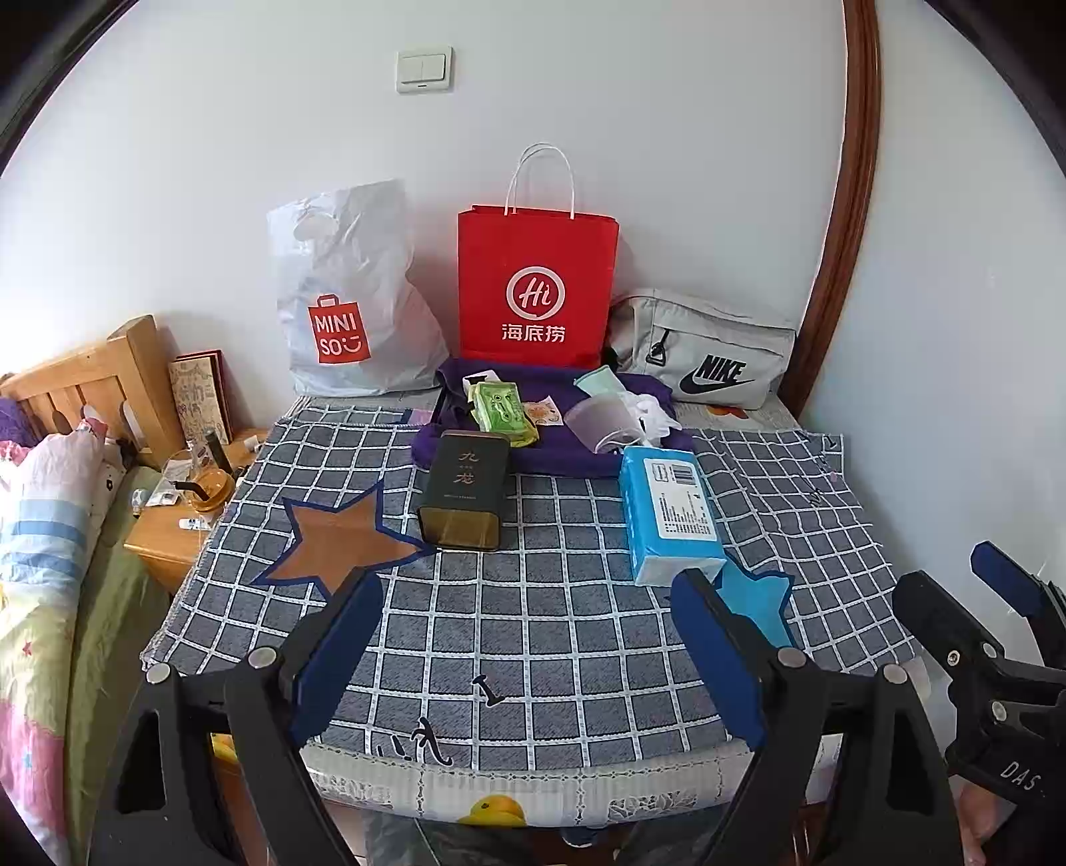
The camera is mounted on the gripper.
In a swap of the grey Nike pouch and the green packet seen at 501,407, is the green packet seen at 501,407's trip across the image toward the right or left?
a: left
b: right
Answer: b
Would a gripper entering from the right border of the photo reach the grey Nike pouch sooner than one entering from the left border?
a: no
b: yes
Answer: b
